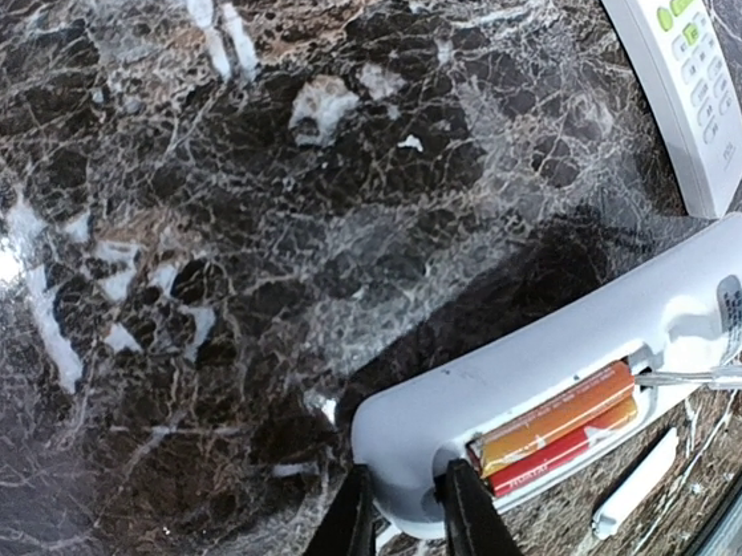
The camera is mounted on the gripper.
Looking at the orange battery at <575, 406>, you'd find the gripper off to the left in this shot.
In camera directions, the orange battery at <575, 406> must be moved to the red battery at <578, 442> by 0.2 centimeters right, 1.0 centimeters down and 0.1 centimeters forward.
